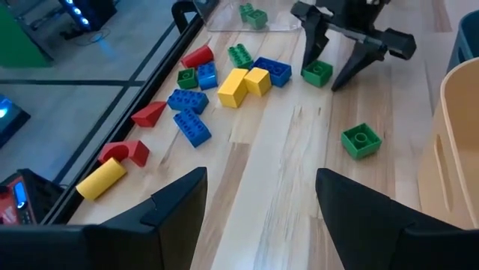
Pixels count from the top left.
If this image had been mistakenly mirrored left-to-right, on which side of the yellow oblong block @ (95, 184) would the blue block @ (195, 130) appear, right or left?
Left
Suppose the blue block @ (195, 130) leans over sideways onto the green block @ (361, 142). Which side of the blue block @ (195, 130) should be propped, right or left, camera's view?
Right
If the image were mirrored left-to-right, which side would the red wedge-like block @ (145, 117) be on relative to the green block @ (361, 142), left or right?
Right
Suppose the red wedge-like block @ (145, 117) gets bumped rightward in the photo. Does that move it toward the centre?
Yes
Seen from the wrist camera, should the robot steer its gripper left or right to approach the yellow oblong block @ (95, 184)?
Left
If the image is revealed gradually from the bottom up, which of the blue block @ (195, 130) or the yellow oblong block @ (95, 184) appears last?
The blue block
